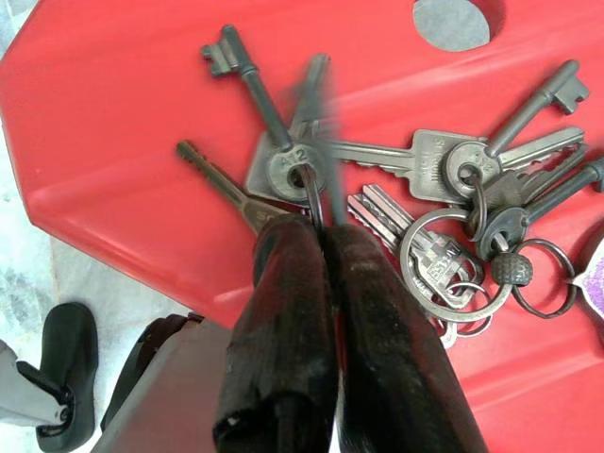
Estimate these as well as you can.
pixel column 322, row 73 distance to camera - 5.1 in
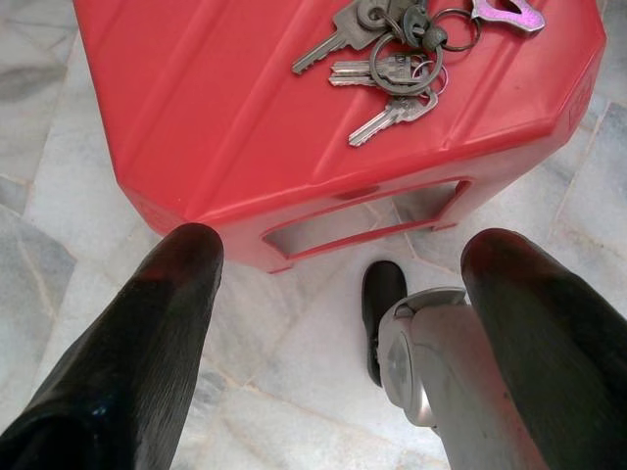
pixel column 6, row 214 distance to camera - 27.6 in
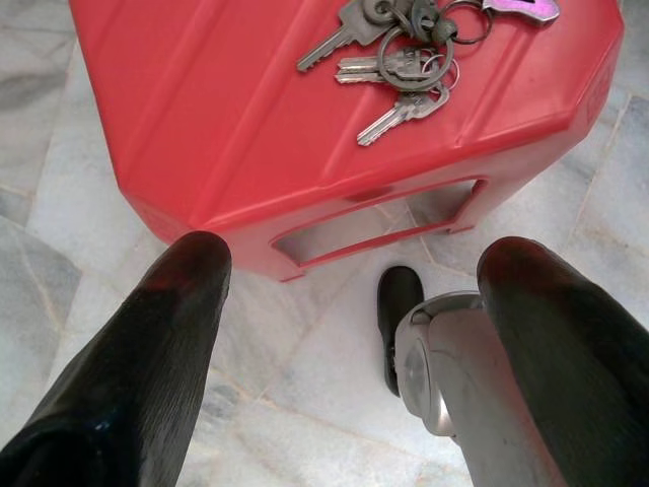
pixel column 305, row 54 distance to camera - 8.1 in
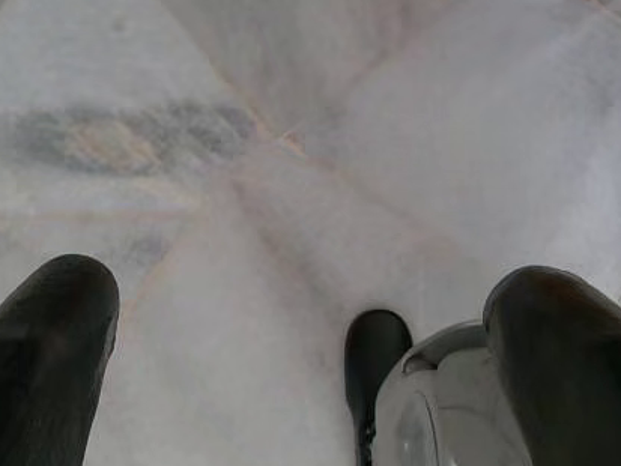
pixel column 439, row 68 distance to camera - 25.9 in
